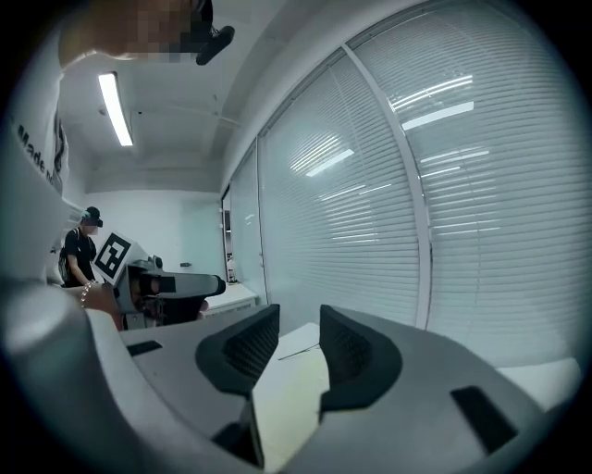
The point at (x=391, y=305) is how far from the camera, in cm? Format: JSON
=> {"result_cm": 42.1}
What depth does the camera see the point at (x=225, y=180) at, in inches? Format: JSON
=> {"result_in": 95.3}
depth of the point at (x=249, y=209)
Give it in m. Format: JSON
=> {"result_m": 1.425}
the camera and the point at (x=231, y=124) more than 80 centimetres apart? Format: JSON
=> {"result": true}
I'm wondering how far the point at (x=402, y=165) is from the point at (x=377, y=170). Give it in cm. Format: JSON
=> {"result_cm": 9.4}
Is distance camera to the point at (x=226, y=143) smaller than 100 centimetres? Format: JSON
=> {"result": false}
